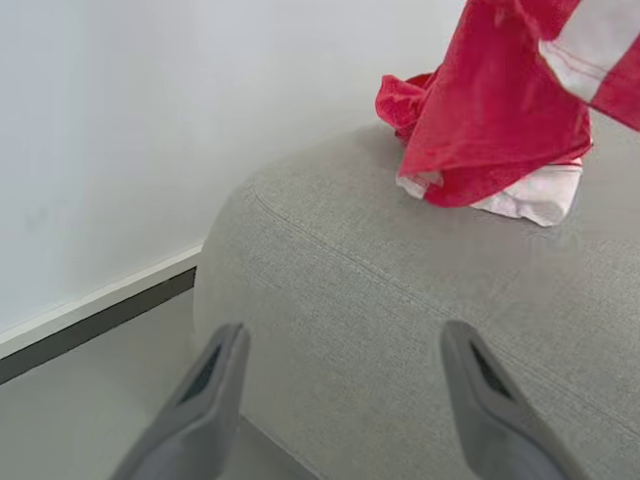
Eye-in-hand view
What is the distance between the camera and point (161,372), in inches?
I'd say 25.2 inches.
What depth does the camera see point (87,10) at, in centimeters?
The depth is 49.0 centimeters.
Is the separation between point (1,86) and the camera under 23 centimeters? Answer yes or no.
No.
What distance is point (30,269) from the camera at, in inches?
Its depth is about 21.9 inches.
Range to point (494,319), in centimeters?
31.9 centimeters or so.
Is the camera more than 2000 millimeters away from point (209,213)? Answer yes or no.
No.
